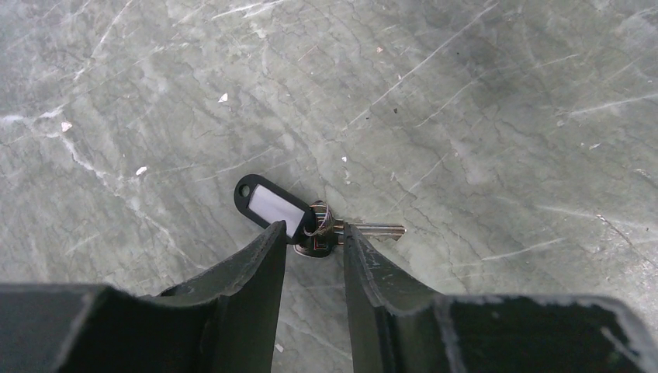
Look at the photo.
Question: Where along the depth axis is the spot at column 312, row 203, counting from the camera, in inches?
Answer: 6.5 inches

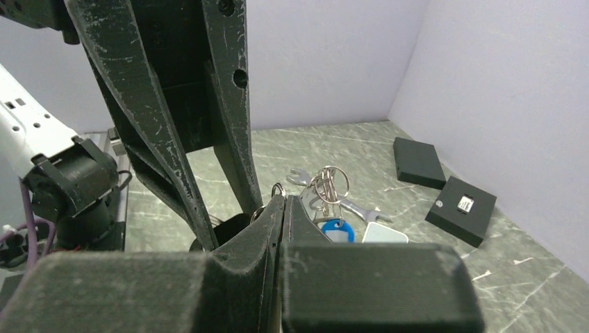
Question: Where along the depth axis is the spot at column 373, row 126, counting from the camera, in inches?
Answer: 34.1 inches

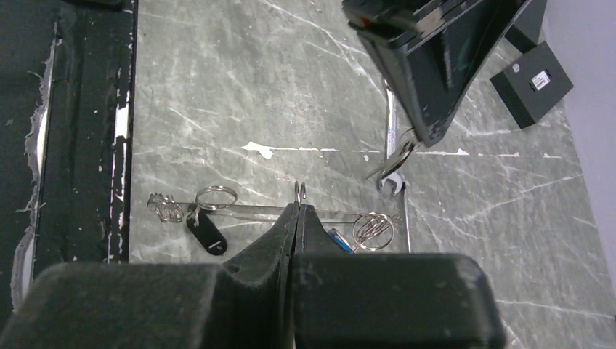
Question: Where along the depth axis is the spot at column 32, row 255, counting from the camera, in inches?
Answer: 9.7 inches

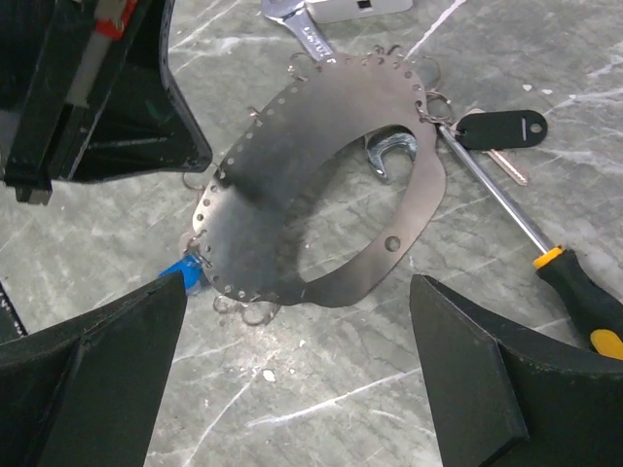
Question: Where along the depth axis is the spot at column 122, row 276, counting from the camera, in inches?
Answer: 11.9 inches

